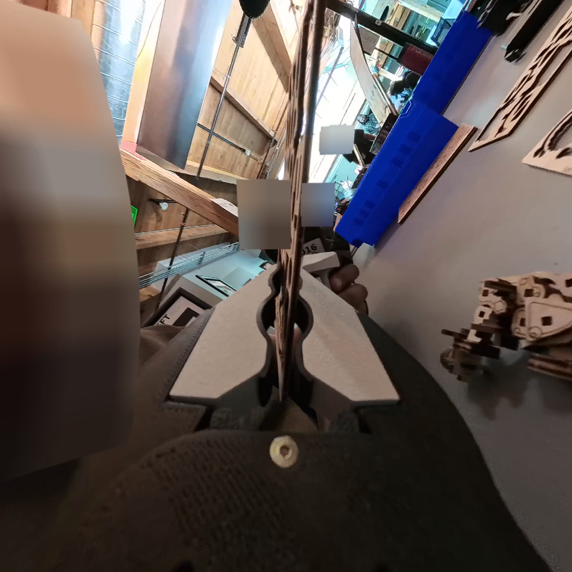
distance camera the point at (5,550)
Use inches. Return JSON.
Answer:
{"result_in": 6.0}
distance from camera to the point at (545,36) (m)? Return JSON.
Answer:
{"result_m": 0.293}
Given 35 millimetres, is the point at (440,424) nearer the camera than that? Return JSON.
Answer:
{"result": false}
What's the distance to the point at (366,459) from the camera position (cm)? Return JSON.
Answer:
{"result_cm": 4.9}
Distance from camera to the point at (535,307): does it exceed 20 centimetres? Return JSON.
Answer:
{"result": false}
